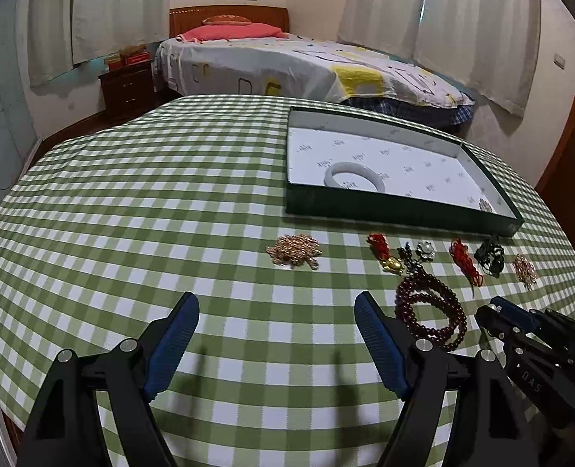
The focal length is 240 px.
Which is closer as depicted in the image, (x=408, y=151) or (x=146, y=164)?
(x=146, y=164)

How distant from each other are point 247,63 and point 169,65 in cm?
119.8

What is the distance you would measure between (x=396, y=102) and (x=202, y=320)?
2.867ft

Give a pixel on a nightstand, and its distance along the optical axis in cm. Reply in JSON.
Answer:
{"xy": [126, 83], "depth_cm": 135.7}

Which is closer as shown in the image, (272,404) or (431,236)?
(272,404)

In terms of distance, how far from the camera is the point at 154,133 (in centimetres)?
32.8

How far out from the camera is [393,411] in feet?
0.375

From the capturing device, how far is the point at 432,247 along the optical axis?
20.6 centimetres

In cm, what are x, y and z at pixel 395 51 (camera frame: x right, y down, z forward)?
(84.5, -139.4, 135.7)

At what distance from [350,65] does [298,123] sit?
0.423 meters

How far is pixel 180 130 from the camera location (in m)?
0.337

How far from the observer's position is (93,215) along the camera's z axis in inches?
7.94

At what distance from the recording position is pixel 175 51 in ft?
4.102

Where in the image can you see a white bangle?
(354, 170)

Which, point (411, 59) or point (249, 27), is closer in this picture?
point (411, 59)

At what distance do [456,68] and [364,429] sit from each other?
1915 mm

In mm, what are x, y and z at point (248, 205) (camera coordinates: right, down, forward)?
(-37, -26, 229)

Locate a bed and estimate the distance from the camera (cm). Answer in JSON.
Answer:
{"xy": [302, 67], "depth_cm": 56.0}

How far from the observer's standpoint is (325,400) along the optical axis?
12.1 centimetres

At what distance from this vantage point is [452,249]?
8.16 inches
